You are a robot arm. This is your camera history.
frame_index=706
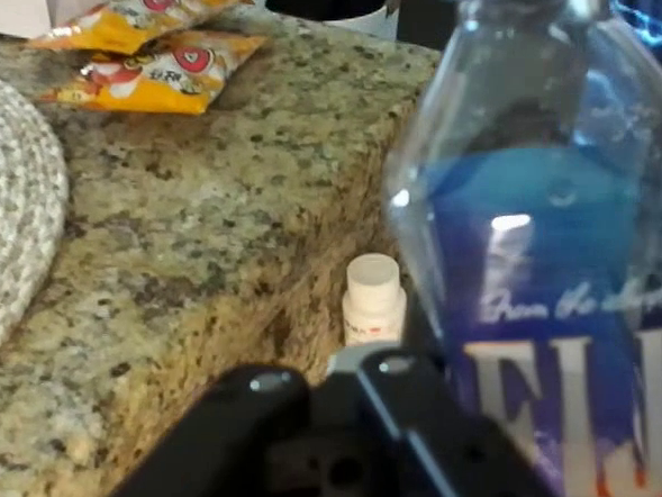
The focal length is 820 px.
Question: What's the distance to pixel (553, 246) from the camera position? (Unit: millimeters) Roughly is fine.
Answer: 126 mm.

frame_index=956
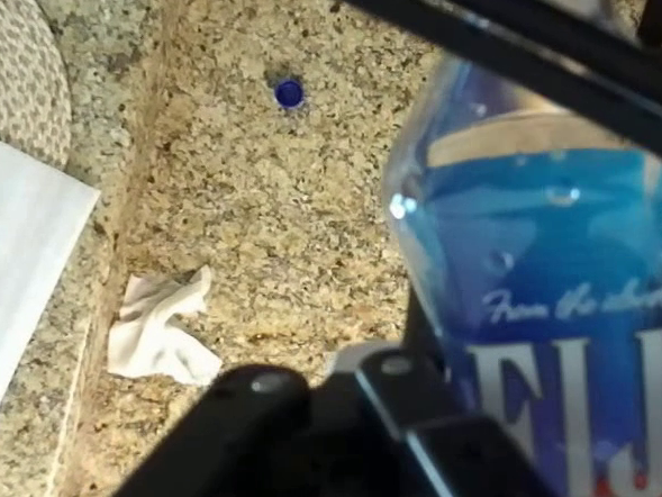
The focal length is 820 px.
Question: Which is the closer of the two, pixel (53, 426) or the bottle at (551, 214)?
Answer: The bottle at (551, 214).

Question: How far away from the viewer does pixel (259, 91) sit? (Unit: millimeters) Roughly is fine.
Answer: 902 mm.

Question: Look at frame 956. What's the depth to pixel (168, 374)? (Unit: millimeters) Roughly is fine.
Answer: 957 mm.

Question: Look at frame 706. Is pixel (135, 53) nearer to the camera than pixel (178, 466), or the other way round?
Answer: Pixel (178, 466).

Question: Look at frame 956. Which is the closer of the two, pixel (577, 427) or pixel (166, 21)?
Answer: Pixel (577, 427).

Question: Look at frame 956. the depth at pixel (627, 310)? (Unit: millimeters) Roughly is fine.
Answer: 129 mm.

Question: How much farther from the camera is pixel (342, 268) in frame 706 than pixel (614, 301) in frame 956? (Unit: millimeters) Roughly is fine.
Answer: 277 mm.

